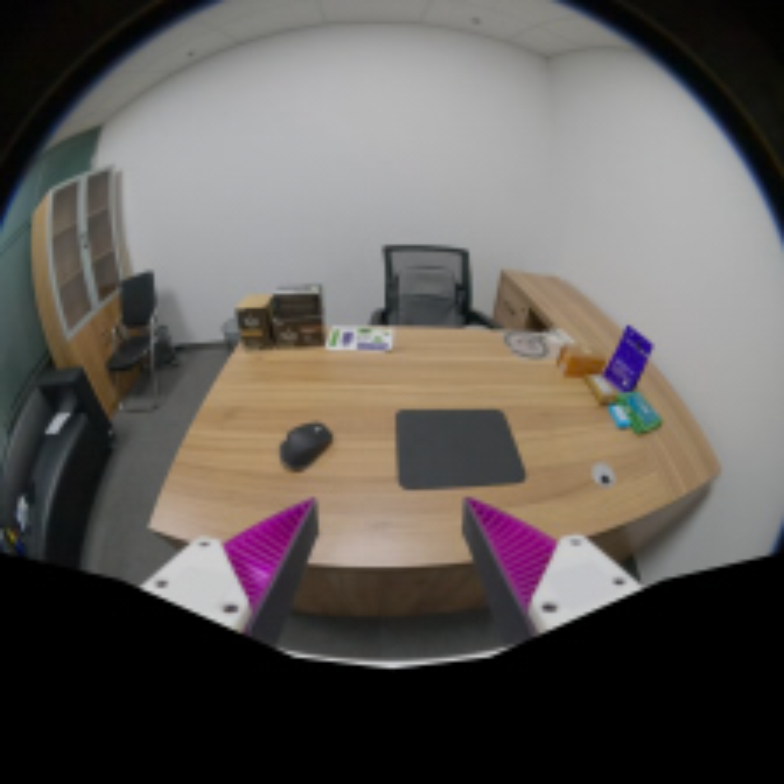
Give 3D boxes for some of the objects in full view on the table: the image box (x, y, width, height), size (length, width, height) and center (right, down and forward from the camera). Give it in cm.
1. black computer mouse: [280, 424, 52, 48]; [10.8, 6.1, 4.5]; [-16.6, 10.5, 57.3] cm

